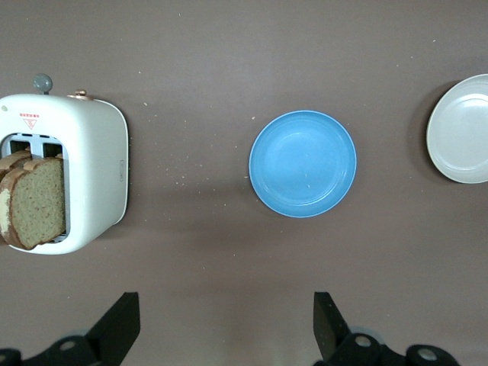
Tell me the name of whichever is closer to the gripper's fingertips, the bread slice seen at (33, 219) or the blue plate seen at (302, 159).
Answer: The bread slice.
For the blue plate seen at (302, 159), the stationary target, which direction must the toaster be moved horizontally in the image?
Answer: Right.
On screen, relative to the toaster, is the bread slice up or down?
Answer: Down.
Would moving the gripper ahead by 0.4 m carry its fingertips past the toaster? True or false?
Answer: True.
